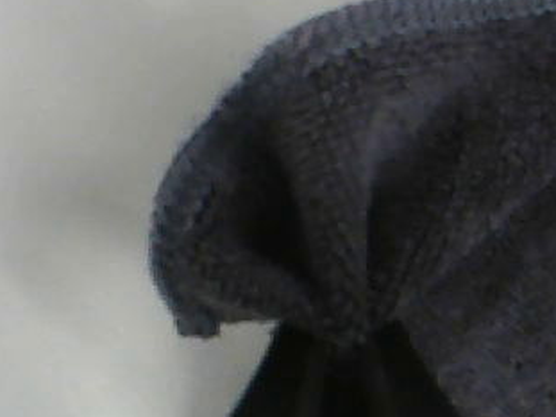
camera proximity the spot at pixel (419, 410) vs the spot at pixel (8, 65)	The spot at pixel (419, 410)
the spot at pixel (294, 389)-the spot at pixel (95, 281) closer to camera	The spot at pixel (294, 389)
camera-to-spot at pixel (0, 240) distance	6 inches
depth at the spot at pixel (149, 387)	6 inches
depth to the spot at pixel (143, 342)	6 inches
